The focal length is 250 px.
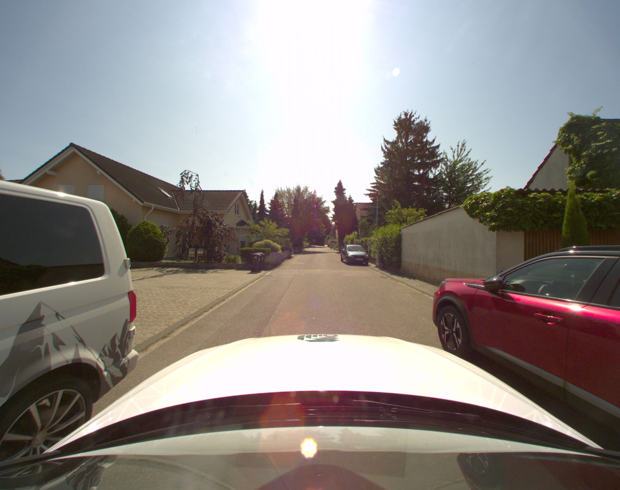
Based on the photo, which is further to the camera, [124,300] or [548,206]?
[548,206]

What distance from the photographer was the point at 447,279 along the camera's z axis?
3.61 metres

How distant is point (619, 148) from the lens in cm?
650

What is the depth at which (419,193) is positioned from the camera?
2882 cm

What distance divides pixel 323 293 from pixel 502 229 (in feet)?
15.8

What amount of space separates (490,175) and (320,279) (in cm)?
2849

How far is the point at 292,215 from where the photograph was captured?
4008cm

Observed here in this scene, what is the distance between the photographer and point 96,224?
2040 mm

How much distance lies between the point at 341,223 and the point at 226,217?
2471 centimetres

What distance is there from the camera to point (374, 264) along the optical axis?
17.5m

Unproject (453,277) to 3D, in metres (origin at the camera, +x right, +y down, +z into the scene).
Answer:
(2.07, 0.47, 3.56)

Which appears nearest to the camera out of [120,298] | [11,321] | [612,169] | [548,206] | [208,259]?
[11,321]

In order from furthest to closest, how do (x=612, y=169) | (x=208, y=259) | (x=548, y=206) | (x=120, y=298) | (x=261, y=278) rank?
(x=208, y=259) → (x=261, y=278) → (x=612, y=169) → (x=548, y=206) → (x=120, y=298)

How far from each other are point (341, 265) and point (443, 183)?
828 inches

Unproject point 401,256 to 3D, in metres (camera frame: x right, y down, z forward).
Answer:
(4.66, 0.59, 12.50)

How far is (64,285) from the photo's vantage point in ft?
5.58

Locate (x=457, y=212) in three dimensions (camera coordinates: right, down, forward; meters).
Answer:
(4.49, -0.99, 7.44)

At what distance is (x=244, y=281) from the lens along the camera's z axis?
995 centimetres

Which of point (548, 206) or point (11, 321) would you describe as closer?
point (11, 321)

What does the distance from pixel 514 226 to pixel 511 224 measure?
8 centimetres

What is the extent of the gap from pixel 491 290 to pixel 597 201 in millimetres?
4991

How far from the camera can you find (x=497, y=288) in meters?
2.71

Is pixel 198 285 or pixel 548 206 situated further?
pixel 198 285
